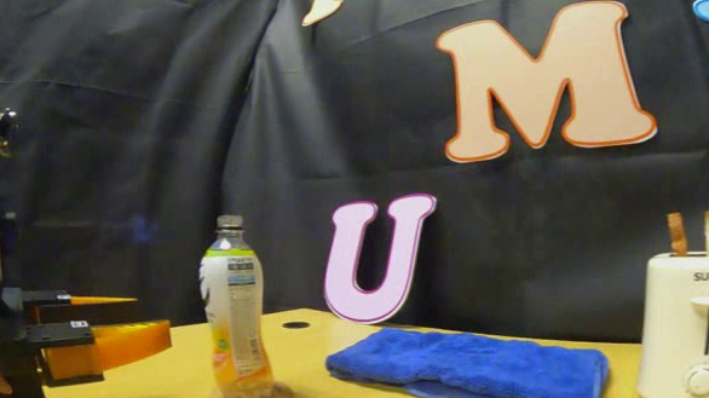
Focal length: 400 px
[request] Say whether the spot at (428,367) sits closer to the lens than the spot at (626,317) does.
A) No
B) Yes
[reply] B
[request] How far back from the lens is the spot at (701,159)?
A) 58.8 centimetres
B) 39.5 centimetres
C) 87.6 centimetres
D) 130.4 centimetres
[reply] B
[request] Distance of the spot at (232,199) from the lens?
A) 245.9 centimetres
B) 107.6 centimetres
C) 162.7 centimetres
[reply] B
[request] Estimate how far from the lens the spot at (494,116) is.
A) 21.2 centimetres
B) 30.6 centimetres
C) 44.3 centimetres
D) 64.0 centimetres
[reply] D
